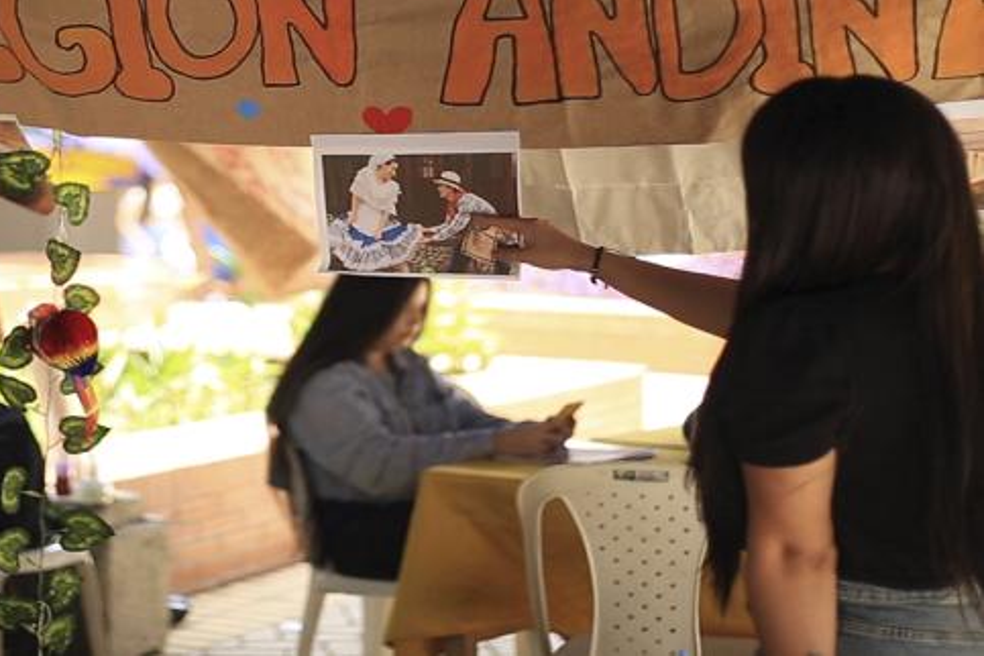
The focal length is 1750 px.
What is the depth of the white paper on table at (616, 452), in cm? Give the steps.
Endpoints: (565, 452), (654, 452)
True size: about 24.8 cm
Apparent size = 654 - 565 = 89 px
Depth = focal length * true size / apparent size = 1750 * 24.8 / 89 = 487.6 cm
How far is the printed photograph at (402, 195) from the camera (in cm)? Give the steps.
Endpoints: (316, 204), (520, 204)
True size: about 34.5 cm
Apparent size = 520 - 316 = 204 px
Depth = focal length * true size / apparent size = 1750 * 34.5 / 204 = 296.0 cm
